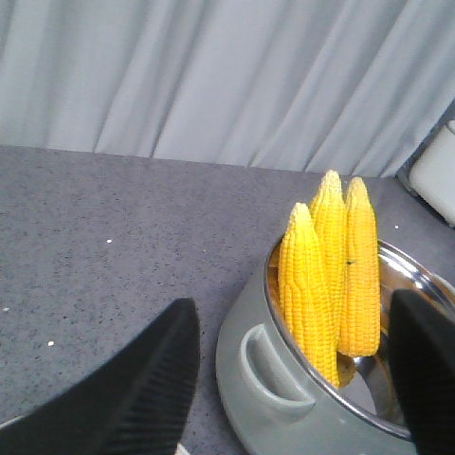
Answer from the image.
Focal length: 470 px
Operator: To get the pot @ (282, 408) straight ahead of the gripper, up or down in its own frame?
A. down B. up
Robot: A. down
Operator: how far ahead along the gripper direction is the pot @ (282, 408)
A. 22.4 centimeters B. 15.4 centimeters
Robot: B. 15.4 centimeters
